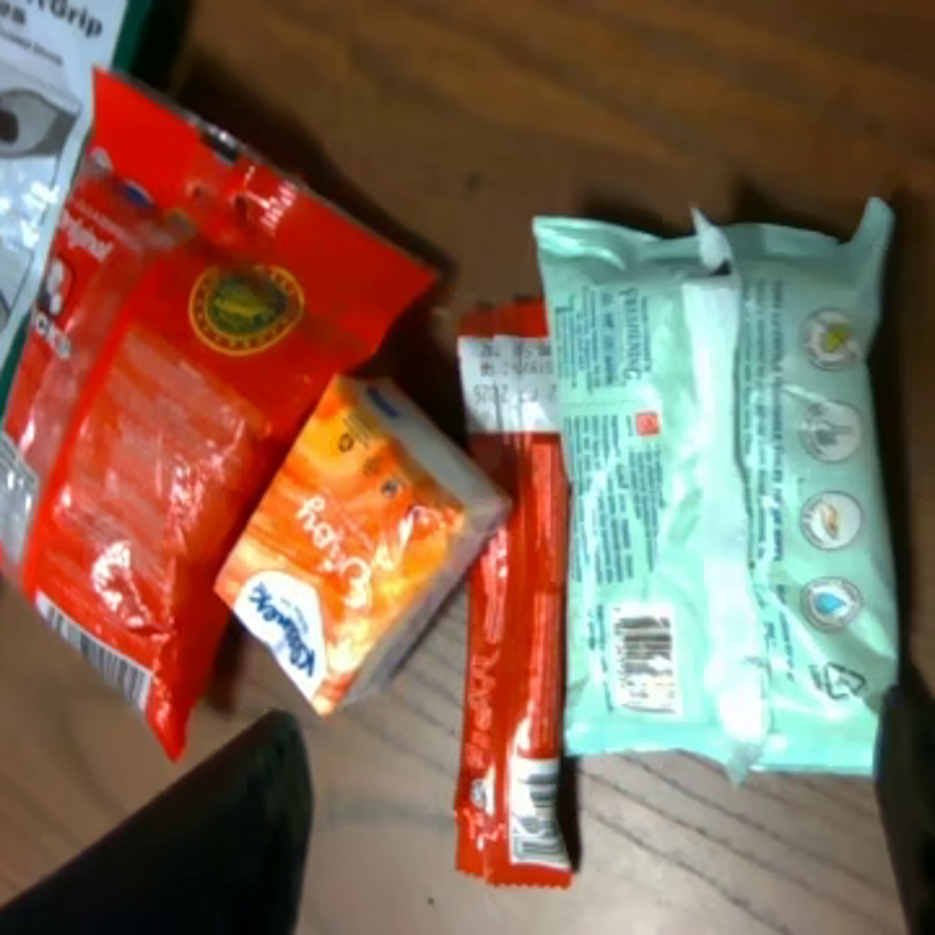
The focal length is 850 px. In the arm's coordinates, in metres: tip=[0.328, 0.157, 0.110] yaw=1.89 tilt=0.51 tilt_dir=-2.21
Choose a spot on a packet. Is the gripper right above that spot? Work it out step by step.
Packet: at (731, 583)
Spot straight below the gripper: (711, 611)
Gap right in the image: about 0.004 m
Gap up in the image: about 0.007 m
Image right, in the arm's axes = (cos(yaw), sin(yaw)) = (cos(1.89), sin(1.89)) = (-0.314, 0.949)
Image up, in the arm's axes = (-sin(yaw), cos(yaw)) = (-0.949, -0.314)
Move = gap right * image right + gap up * image up = 0.004 * (-0.314, 0.949) + 0.007 * (-0.949, -0.314) = (-0.008, 0.002) m
New position = tip + move = (0.328, 0.157) + (-0.008, 0.002) = (0.320, 0.159) m
Distance to move = sqrt((-0.008)^2 + 0.002^2) = 0.008 m
Lined up (within 0.02 m)? 0.008 < 0.02, so yes
